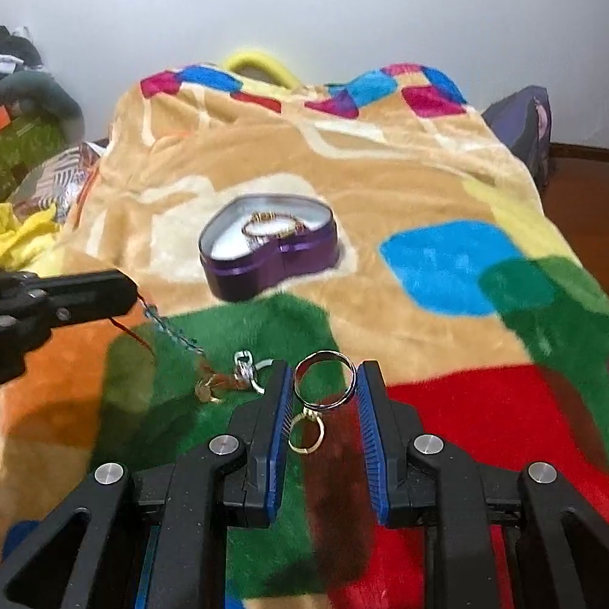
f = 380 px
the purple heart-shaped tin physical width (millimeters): 99
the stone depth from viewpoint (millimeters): 175
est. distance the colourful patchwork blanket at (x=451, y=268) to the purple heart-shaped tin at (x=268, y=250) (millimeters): 125
